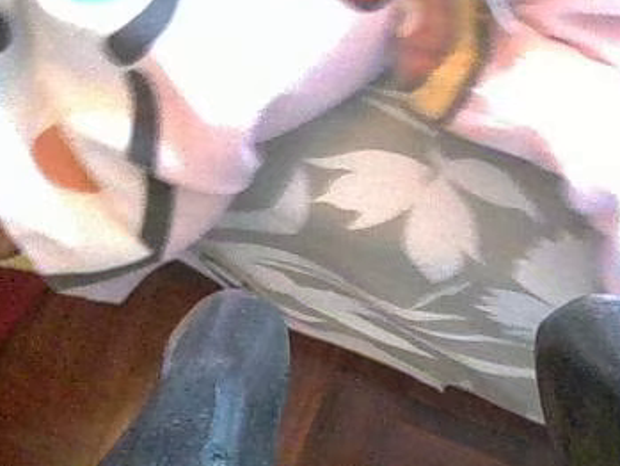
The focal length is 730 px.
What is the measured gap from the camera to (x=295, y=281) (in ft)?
1.28

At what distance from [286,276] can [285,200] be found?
0.09m

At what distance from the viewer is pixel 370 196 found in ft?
0.98

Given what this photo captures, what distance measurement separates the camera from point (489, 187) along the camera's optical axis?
0.880 feet

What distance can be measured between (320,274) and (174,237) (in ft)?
0.33

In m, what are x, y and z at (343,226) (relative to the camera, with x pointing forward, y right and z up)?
(0.318, 0.015, 0.002)

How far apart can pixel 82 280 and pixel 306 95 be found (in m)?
0.12

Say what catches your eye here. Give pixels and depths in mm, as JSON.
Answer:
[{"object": "hanging blanket", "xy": [320, 27], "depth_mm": 254}]

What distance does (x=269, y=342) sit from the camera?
0.305ft

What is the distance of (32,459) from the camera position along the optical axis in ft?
2.25

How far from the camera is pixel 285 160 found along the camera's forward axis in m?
0.30

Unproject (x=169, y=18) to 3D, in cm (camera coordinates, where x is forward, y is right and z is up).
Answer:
(25.6, -4.8, 7.3)

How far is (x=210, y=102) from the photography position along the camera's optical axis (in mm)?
257

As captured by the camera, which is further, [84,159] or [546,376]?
[84,159]

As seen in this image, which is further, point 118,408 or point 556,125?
point 118,408

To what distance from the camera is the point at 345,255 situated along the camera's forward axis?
339 millimetres

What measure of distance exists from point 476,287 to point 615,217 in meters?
0.09

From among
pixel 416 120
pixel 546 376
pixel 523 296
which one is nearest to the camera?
pixel 546 376
